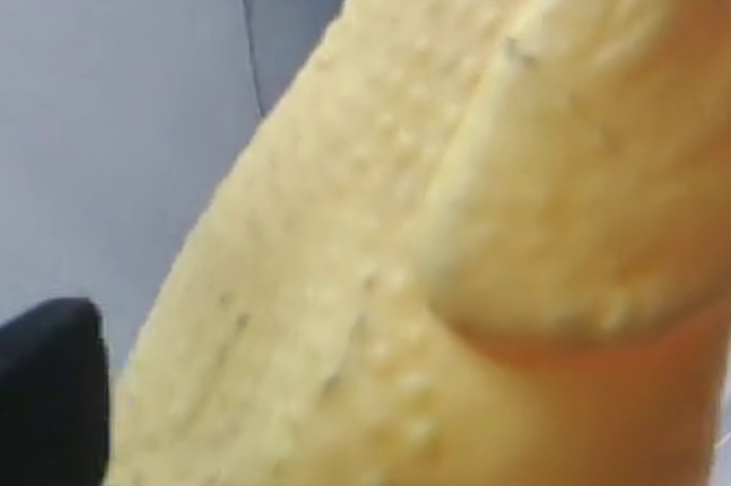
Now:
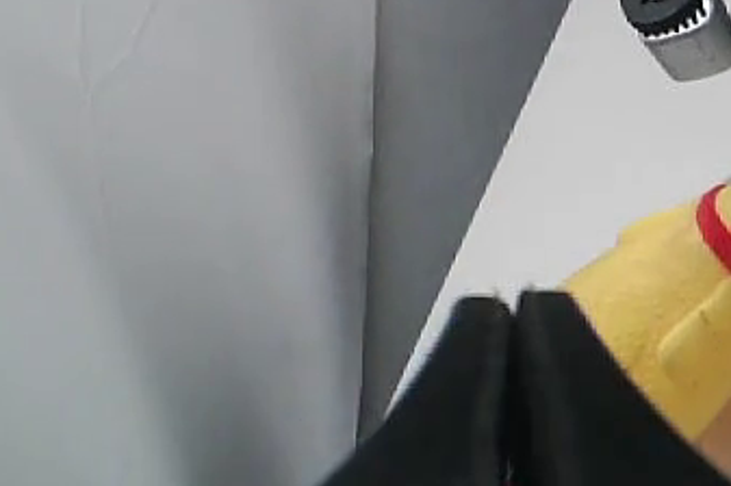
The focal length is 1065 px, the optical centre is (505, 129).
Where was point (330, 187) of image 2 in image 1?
hidden
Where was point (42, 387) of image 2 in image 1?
out of view
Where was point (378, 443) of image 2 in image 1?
on the gripper
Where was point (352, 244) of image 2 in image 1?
out of view
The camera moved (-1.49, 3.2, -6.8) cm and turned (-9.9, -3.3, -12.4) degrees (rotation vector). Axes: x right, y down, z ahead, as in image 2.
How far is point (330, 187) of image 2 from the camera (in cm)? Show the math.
Same point in image 1: hidden, so can't triangulate
Depth by eye ≈ 89.5 cm
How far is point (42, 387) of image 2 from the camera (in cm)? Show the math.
Same point in image 1: out of view, so can't triangulate
Depth by eye ≈ 81.1 cm
